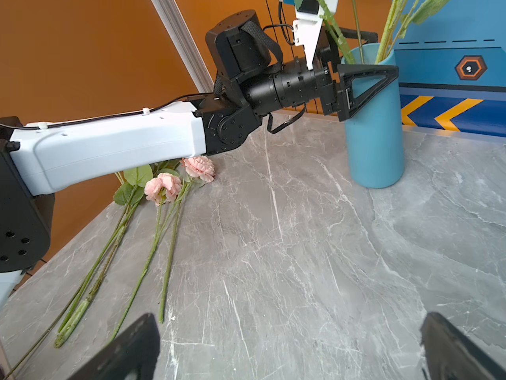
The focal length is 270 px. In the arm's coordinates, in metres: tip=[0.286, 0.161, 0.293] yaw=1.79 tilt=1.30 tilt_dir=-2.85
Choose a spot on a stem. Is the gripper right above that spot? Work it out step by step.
Stem: at (361, 54)
Going straight down, the gripper lands: below the image
Offset right in the image ≈ 0.094 m
Offset up in the image ≈ 0.363 m
Image right, in the arm's axes = (cos(yaw), sin(yaw)) = (cos(1.79), sin(1.79)) = (-0.217, 0.976)
Image up, in the arm's axes = (-sin(yaw), cos(yaw)) = (-0.976, -0.217)
Move = offset right × image right + offset up × image up = 0.094 × (-0.217, 0.976) + 0.363 × (-0.976, -0.217) = (-0.375, 0.013) m
Target = tip + move = (0.286, 0.161) + (-0.375, 0.013) = (-0.089, 0.174) m
Distance to move = √((-0.375)² + 0.013²) = 0.375 m
Lined up (within 0.02 m)? 0.375 ≥ 0.02, so no
